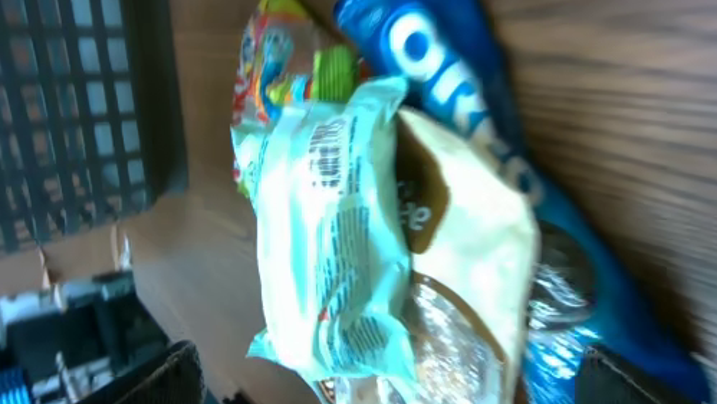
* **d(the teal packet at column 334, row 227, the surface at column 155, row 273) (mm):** 599
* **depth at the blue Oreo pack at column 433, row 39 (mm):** 166
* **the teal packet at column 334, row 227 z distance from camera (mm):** 162
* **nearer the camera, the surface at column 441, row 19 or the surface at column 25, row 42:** surface at column 441, row 19
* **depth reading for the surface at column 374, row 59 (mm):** 187
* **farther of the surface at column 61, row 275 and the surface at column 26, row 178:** surface at column 61, row 275
